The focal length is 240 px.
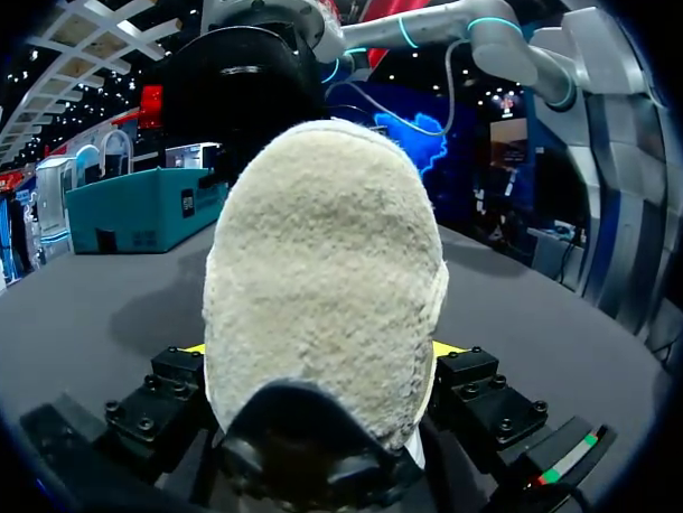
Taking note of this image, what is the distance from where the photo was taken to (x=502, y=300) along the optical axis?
21.6cm

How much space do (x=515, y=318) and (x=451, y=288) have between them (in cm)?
8.6

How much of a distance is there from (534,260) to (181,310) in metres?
1.268

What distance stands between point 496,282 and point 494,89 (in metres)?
3.970

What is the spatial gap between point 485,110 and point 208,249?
4.114 meters

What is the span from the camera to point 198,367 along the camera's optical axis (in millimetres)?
66

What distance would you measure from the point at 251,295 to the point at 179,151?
5.688 meters

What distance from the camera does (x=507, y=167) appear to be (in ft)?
8.352

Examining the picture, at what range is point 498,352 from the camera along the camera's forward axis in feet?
0.465

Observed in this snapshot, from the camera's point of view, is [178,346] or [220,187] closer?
[178,346]

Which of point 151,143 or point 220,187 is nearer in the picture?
point 220,187

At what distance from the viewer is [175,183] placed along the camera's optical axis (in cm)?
32.6

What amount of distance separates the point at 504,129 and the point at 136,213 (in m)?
3.938

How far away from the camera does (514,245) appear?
2.309 meters

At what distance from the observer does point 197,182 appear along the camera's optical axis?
1.385ft

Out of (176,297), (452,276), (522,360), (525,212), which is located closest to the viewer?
(522,360)

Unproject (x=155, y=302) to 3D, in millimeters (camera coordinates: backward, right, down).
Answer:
(-181, -187, 48)

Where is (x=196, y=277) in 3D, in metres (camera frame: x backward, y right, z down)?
(-0.247, -0.174, 0.026)

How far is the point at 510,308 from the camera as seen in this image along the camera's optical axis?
199 mm

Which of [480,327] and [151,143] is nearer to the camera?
[480,327]

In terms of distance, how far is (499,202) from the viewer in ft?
9.203

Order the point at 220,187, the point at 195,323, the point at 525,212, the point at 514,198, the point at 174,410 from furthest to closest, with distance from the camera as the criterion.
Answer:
the point at 514,198 > the point at 525,212 > the point at 220,187 > the point at 195,323 > the point at 174,410

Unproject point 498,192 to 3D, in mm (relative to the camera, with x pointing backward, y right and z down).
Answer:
(-2793, 2290, -918)
